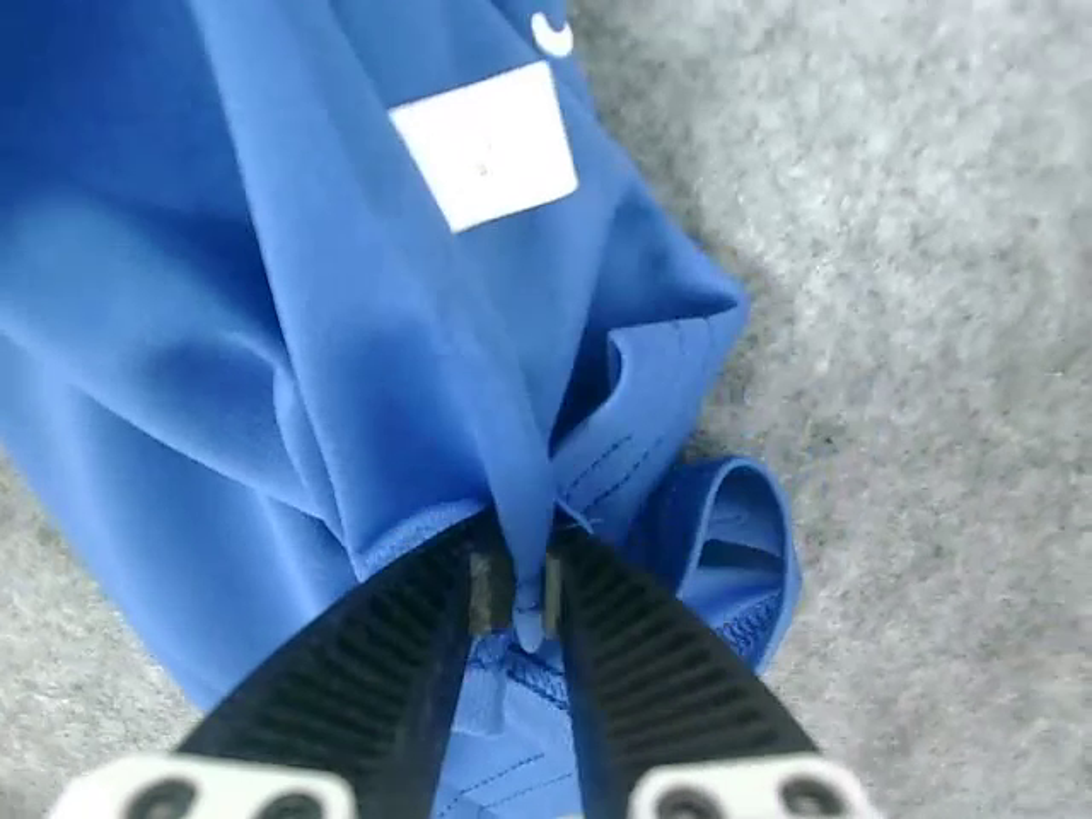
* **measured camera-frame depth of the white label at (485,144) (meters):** 0.118
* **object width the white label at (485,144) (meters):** 0.023
